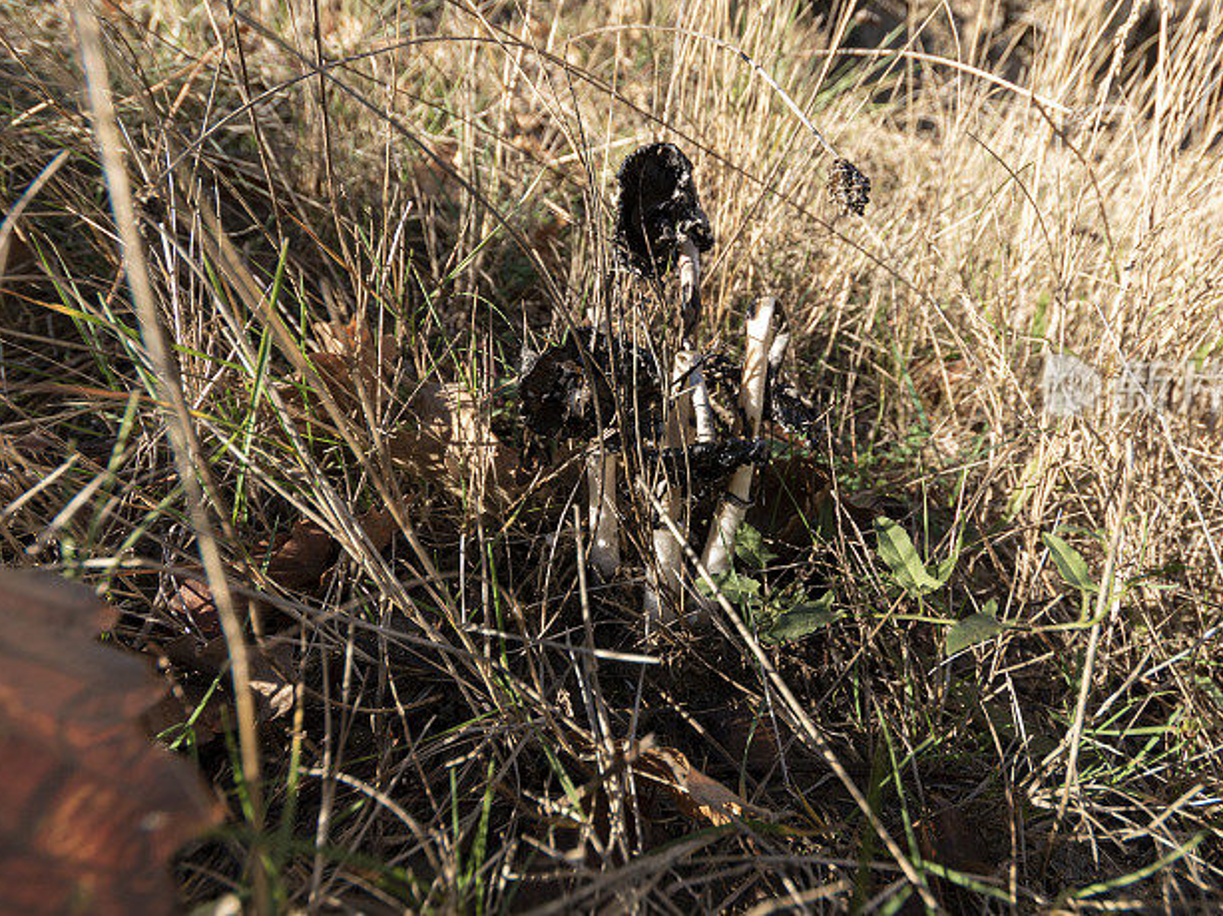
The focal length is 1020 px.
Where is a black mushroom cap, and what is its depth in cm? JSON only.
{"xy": [586, 391], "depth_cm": 31.3}
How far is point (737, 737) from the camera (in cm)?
34.8
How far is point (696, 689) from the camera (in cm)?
36.3
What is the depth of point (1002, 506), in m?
0.445
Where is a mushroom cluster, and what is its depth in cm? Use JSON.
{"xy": [672, 409], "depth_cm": 33.8}
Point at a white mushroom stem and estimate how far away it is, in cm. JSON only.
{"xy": [753, 419], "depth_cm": 34.1}
